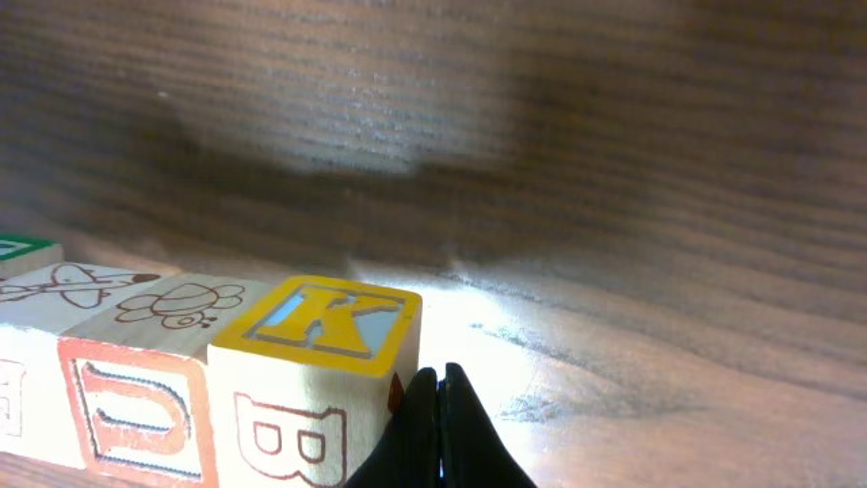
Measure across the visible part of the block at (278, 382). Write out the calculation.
Physical span ~ 3.4 cm
Opposite edges: (209, 382), (400, 382)
Span in pixels = 400 - 209 = 191 px
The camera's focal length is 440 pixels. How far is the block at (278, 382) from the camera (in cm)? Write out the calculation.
Depth = focal length * physical span / span in pixels = 440 * 3.4 / 191 = 7.8 cm
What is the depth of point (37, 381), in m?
0.088
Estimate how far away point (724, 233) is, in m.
0.109
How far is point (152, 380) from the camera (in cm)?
8.0
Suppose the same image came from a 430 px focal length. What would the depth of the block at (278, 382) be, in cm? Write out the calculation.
Depth = focal length * physical span / span in pixels = 430 * 3.4 / 191 = 7.7 cm
